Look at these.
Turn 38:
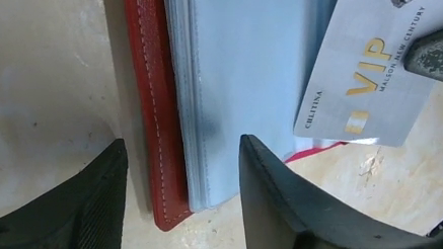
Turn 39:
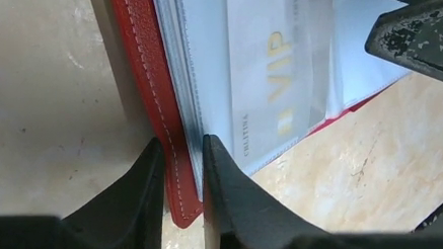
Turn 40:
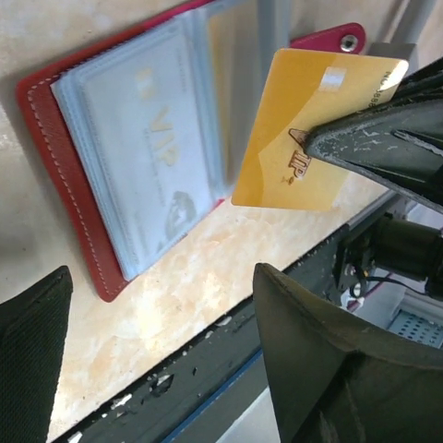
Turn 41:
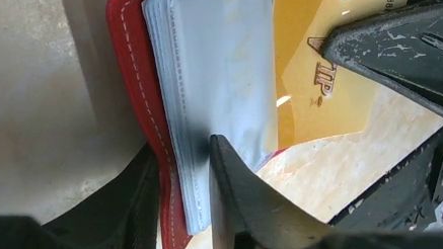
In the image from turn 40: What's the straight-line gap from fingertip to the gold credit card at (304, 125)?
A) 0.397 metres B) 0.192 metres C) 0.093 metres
C
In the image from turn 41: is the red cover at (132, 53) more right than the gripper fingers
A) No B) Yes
A
